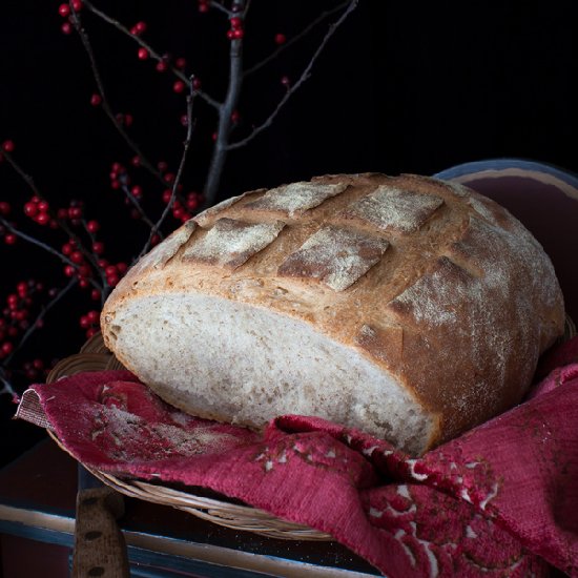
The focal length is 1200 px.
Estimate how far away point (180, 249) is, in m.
0.732
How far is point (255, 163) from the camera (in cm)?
103.8
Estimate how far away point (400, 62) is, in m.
1.022
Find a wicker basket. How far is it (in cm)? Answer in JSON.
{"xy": [171, 495], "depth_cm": 61.9}
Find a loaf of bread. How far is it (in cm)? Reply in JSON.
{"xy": [344, 309], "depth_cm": 66.5}
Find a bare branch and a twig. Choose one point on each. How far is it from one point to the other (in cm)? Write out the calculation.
Bare branch: at (176, 179), depth ≈ 87.0 cm
Twig: at (104, 97), depth ≈ 84.8 cm
Offset in the image plane ≈ 7.4 cm
Depth offset = 87.0 − 84.8 = 2.2 cm
Distance = √(offset in the image plane² + depth offset²) = √(7.4² + 2.2²) = 7.7 cm
